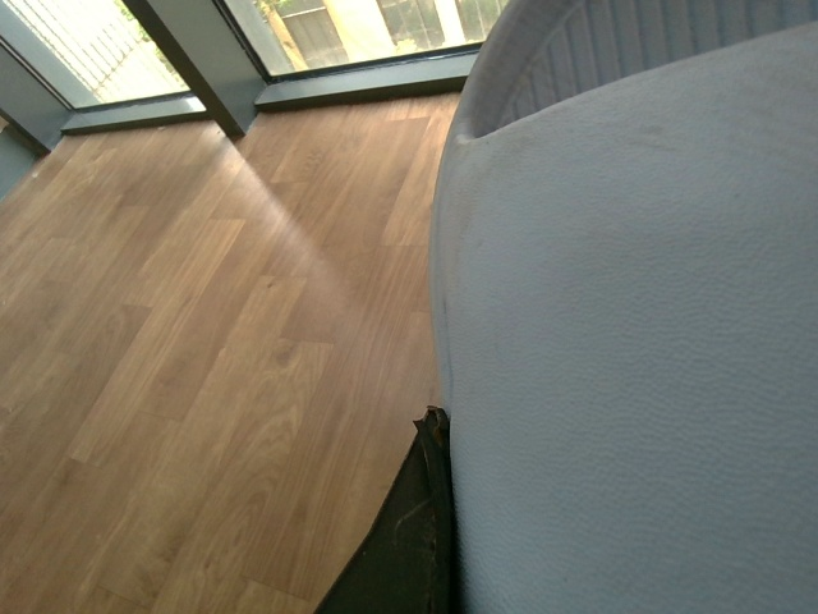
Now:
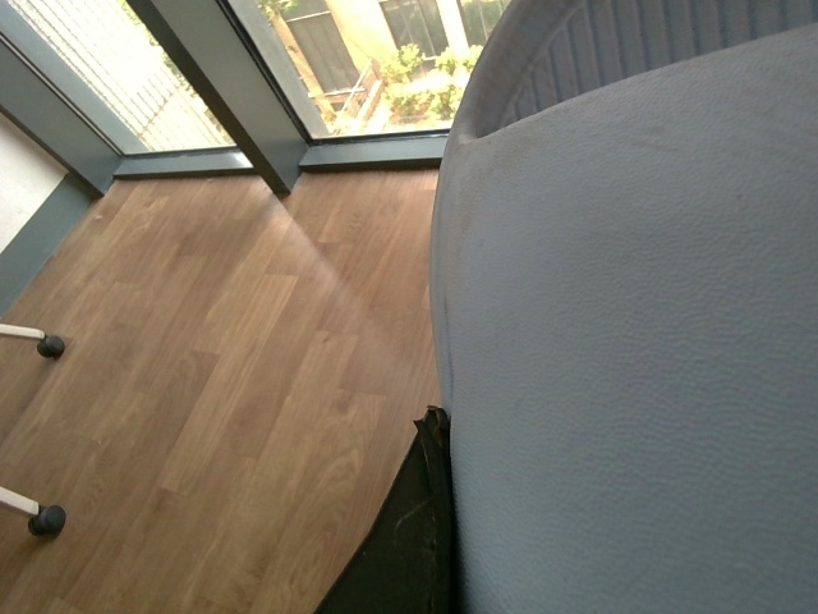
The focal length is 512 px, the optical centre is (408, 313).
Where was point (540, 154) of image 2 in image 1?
on the gripper
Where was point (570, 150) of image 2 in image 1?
on the gripper
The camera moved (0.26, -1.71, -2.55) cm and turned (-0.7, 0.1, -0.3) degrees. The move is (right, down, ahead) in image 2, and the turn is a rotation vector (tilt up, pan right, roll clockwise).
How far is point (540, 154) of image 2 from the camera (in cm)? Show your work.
In image 1: it moves with the camera, so can't triangulate
Depth: about 8.2 cm
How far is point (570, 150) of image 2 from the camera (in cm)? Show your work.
In image 1: it moves with the camera, so can't triangulate
Depth: about 7.8 cm
